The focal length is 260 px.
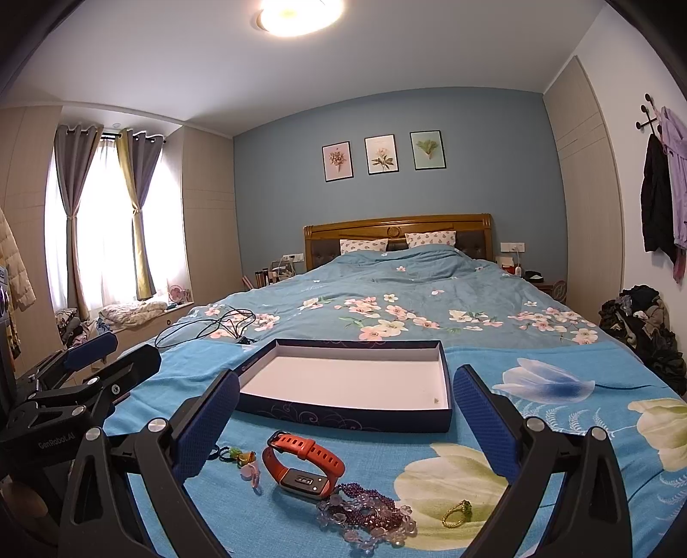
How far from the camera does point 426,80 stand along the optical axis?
177.7cm

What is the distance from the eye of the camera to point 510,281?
1.216 m

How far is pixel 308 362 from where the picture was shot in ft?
1.448

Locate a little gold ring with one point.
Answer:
[457, 513]

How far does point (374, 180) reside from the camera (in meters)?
2.332

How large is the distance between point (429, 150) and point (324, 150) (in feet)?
3.454

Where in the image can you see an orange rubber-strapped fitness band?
(302,468)

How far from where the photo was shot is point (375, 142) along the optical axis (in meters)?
2.229

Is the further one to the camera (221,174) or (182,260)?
(221,174)

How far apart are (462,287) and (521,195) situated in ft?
5.093

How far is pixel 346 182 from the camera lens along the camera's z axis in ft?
7.935

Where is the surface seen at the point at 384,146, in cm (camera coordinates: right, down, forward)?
(37.8, -144.8, 221.5)

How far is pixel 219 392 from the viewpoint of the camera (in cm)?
9.0

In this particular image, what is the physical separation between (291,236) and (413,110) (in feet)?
6.063

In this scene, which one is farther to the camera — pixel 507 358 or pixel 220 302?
pixel 220 302

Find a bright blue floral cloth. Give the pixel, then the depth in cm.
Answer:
(476,461), 18.7 cm

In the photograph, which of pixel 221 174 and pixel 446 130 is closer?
pixel 446 130

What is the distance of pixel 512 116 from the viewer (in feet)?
5.642

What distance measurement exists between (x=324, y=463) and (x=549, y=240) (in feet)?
8.894

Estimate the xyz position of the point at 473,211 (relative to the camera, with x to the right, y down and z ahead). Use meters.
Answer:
(1.170, -0.783, 2.114)
